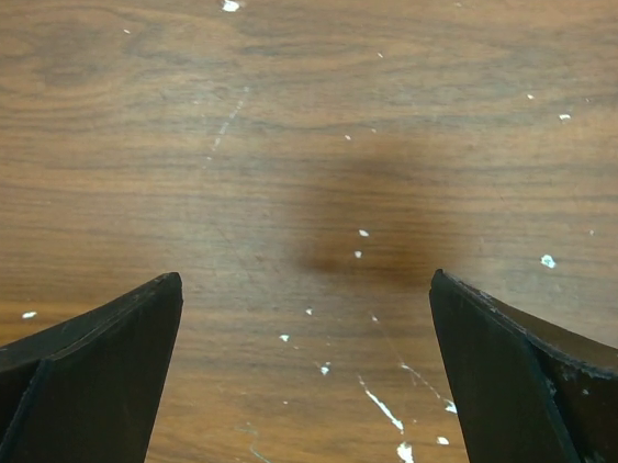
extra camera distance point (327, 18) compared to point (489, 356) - 0.084m
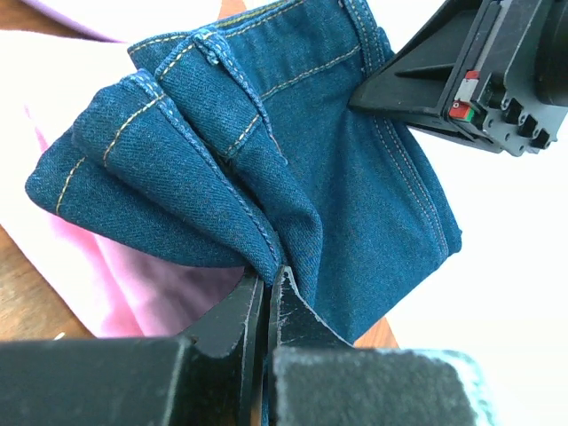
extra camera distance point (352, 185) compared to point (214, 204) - 0.092m
